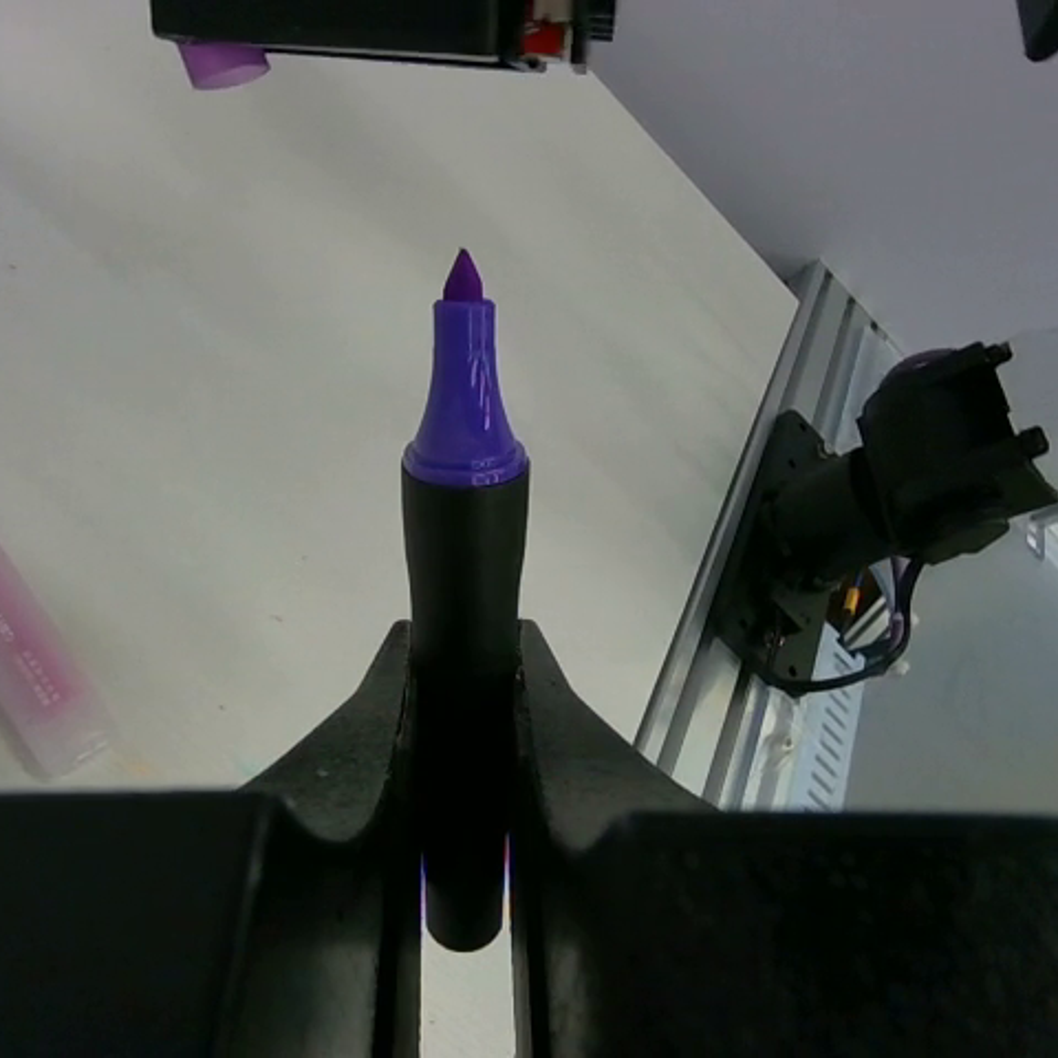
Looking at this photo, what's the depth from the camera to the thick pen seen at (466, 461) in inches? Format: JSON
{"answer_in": 4.1}
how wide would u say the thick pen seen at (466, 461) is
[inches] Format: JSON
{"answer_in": 0.5}
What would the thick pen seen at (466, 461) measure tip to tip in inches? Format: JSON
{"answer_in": 3.9}
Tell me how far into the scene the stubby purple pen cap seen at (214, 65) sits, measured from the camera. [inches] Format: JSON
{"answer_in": 7.9}
